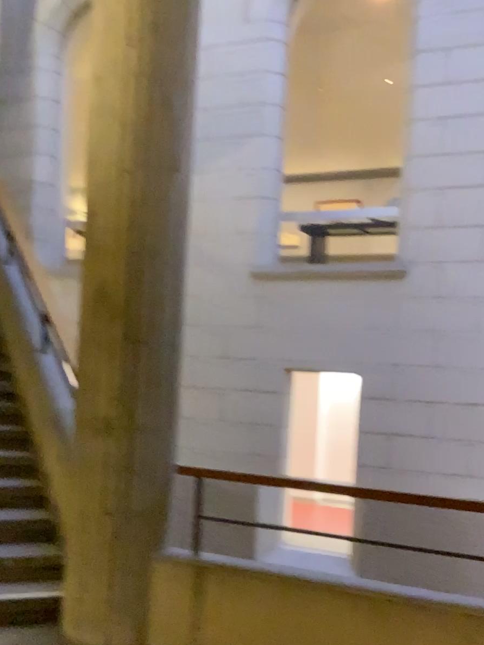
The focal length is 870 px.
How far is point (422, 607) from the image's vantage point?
144 inches

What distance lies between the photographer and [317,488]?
13.1 ft

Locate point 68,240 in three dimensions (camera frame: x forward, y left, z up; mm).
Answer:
(4365, 871, 411)

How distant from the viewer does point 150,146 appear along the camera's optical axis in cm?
432

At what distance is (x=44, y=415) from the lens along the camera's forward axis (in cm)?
451

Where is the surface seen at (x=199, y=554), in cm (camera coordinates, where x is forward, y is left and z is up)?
(415, 21, -112)

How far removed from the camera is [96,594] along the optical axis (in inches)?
163

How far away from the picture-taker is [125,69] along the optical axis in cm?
427

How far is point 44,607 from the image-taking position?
15.0 feet

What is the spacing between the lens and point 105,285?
419 cm

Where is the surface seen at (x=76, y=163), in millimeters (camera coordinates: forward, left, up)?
(4341, 821, 790)

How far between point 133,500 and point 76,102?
6.56 feet

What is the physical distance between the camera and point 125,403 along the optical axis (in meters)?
4.19
